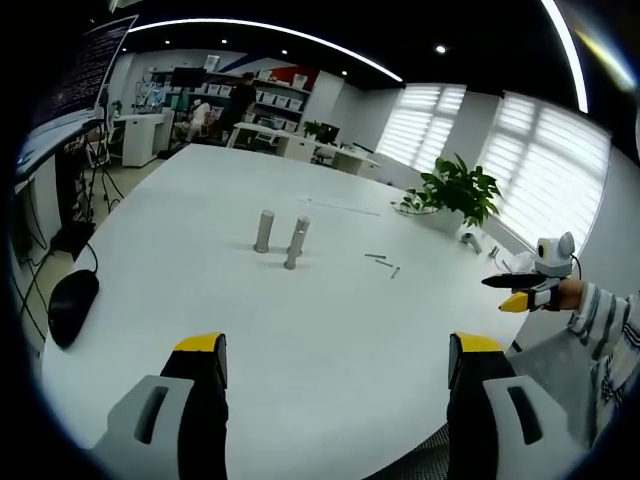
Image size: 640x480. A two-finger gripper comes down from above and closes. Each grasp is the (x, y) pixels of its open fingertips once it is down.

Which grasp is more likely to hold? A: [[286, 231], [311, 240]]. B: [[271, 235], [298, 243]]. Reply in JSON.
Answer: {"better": "A", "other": "misses"}

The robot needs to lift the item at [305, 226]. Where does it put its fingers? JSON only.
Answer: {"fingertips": [[281, 233], [314, 242]]}

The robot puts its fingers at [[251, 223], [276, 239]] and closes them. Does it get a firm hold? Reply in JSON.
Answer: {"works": true}

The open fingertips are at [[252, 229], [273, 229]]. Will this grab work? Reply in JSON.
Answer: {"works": true}

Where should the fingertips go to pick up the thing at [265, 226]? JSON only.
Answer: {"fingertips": [[243, 228], [284, 233]]}

